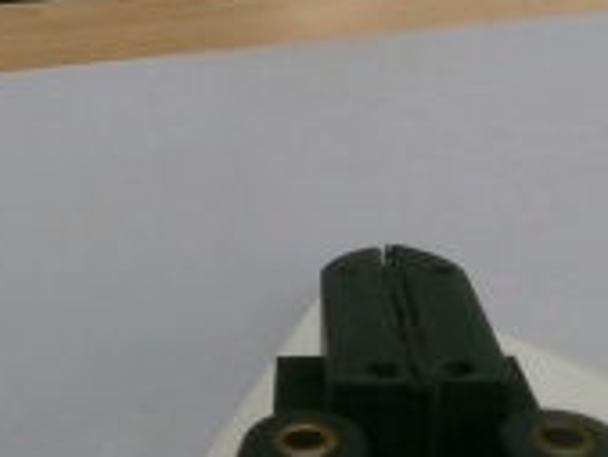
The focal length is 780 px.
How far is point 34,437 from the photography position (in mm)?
195

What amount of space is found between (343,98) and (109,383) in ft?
0.526

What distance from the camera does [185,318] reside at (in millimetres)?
229

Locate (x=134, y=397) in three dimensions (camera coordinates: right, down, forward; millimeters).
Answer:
(-45, 45, 207)

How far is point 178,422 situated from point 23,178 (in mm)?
113

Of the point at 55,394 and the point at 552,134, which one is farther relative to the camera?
the point at 552,134

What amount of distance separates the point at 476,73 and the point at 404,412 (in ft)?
0.939

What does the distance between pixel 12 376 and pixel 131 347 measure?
3.2 cm

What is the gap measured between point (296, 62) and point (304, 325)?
0.549ft

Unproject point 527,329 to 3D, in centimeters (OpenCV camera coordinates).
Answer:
(6.8, 3.1, 23.7)

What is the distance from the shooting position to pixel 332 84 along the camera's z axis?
0.327 meters

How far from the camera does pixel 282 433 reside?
0.235ft

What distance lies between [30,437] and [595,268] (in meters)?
0.183

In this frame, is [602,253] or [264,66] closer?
[602,253]

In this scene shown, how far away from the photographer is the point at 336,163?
288mm

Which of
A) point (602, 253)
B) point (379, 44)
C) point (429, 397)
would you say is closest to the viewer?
point (429, 397)

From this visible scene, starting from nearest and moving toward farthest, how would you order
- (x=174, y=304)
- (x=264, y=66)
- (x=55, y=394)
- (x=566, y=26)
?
1. (x=55, y=394)
2. (x=174, y=304)
3. (x=264, y=66)
4. (x=566, y=26)

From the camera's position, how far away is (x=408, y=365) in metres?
0.081

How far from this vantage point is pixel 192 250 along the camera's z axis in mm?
250

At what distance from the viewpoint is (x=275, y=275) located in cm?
24.5

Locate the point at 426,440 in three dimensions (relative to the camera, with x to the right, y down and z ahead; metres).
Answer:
(0.012, 0.021, 0.077)

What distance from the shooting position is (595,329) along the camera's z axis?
239mm

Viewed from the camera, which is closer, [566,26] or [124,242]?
[124,242]
